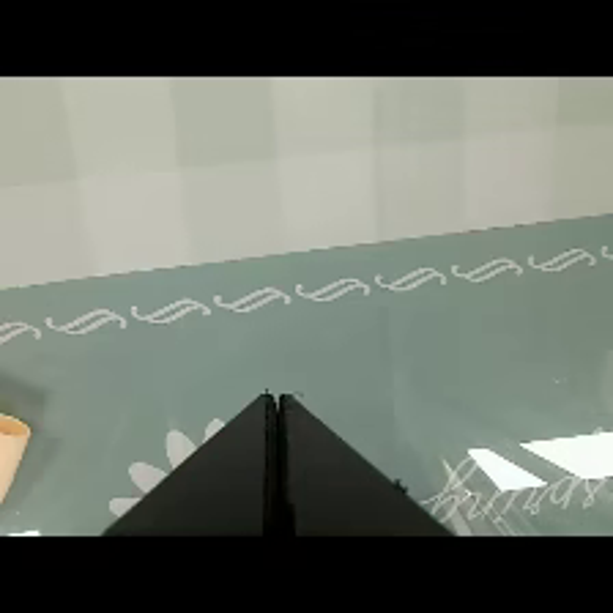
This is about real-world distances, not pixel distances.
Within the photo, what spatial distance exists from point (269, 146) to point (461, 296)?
0.352 feet

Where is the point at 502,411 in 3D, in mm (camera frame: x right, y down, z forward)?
(103, 45, 312)

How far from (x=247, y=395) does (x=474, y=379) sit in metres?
0.105

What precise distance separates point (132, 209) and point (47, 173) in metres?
0.034

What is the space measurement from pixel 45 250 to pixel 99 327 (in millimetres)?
38

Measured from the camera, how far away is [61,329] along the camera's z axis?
0.885ft

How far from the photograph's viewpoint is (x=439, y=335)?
295 millimetres

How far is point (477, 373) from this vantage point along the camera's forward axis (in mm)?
304

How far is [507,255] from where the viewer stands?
289 mm

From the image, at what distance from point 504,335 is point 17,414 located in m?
0.217

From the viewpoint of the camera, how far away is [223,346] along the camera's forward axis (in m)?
0.282

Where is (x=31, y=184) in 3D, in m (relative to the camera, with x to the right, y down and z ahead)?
(-0.097, -0.051, 0.250)

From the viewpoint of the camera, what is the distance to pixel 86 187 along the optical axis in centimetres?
25.4

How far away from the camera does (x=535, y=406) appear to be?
313mm

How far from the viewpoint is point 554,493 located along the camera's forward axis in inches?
12.96

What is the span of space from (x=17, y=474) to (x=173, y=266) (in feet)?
0.380

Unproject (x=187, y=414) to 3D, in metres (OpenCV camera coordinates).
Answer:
(-0.043, 0.043, 0.288)

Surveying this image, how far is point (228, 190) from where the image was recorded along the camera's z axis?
0.262 metres
